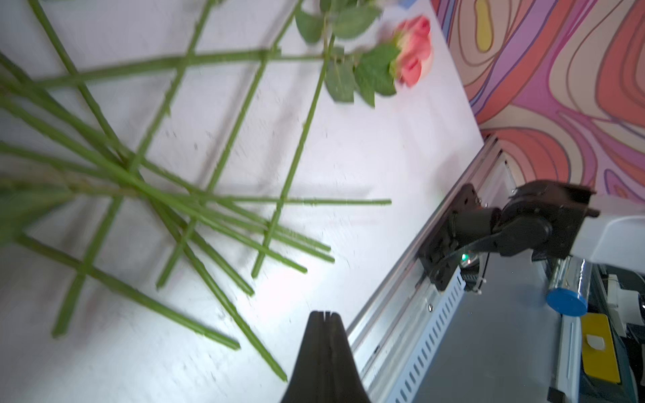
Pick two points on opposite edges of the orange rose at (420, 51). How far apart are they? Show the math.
Real size ~ 4.2 cm
Edge pixels: (400, 51), (433, 51)
Size in pixels = 433 - 400 = 33 px
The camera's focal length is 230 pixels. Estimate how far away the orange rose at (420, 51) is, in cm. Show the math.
Distance from the camera = focal length * real size / size in pixels = 230 * 4.2 / 33 = 29.3 cm
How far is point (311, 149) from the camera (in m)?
0.243
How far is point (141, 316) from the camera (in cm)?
15.3
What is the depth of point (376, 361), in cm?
25.4
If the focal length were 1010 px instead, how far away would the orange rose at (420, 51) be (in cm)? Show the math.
Distance from the camera = focal length * real size / size in pixels = 1010 * 4.2 / 33 = 128.5 cm
